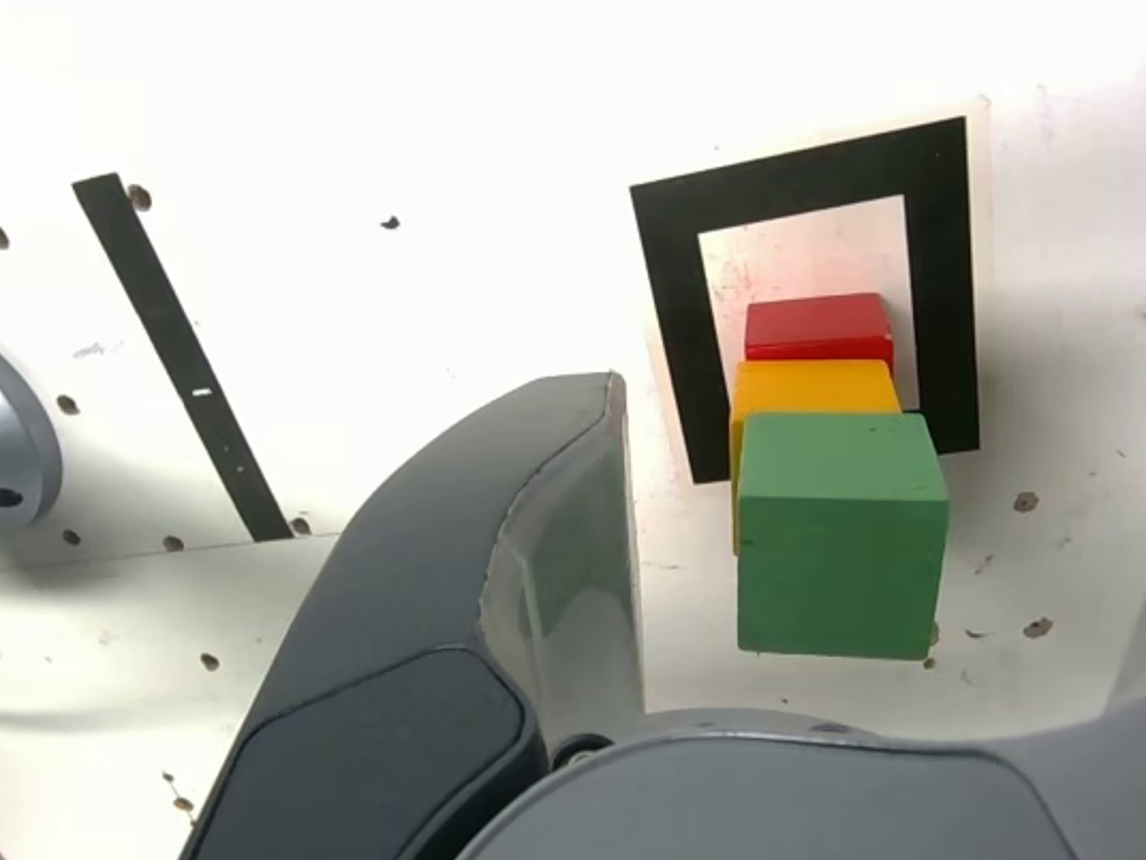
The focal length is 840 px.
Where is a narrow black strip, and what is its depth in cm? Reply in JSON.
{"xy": [103, 200], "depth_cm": 28.7}
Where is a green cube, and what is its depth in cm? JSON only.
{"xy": [841, 490], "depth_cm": 16.5}
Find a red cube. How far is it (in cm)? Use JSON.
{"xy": [802, 328], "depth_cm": 24.1}
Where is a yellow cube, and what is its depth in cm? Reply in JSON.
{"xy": [764, 384], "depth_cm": 21.8}
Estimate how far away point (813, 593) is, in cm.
17.4
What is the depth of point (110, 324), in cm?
31.2
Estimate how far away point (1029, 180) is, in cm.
23.7
